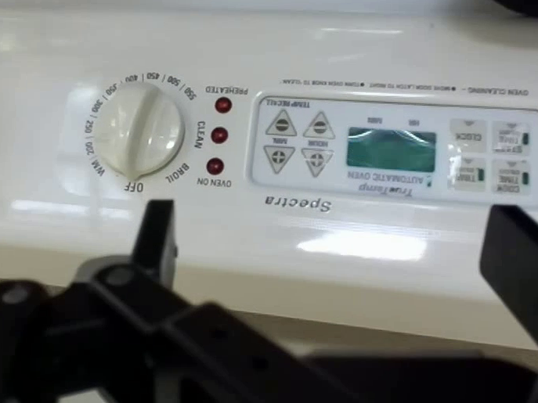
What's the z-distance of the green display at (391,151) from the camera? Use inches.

11.6 in

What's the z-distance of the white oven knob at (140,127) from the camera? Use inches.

12.0 in

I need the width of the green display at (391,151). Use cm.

2.1 cm

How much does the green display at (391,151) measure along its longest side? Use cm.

4.3 cm

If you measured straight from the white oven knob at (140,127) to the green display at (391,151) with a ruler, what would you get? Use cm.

13.1 cm

